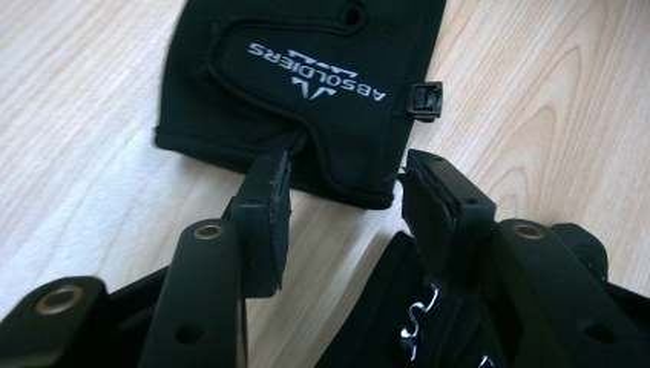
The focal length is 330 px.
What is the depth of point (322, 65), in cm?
13.4
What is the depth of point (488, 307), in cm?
7.2
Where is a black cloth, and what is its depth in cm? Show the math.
Location: (292, 72)
Edge pixels: (173, 41), (405, 105)
Apparent size = sqrt((405 - 173)^2 + (105 - 41)^2) = 241 px
True size: about 9.6 cm
Depth = focal length * true size / apparent size = 330 * 9.6 / 241 = 13.1 cm
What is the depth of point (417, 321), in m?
0.112
